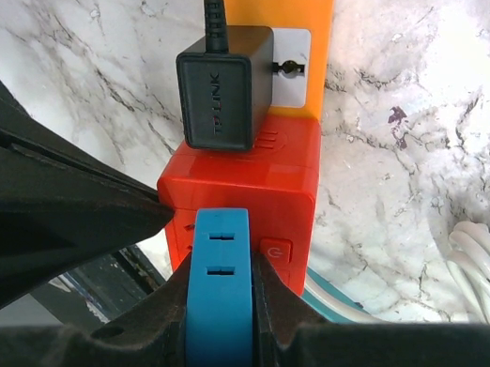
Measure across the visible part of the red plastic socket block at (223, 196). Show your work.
Actual span ≈ 5.7 cm
Edges: (158, 188), (314, 207)
Span in pixels = √((314 - 158)² + (207 - 188)²) = 157 px
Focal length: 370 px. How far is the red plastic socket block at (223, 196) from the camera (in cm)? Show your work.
Distance = focal length × actual span / span in pixels = 370 × 5.7 / 157 = 13.4 cm
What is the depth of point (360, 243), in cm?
24.9
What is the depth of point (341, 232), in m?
0.247
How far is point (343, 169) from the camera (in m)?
0.219
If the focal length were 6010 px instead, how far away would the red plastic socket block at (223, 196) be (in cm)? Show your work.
Distance = focal length × actual span / span in pixels = 6010 × 5.7 / 157 = 218.2 cm
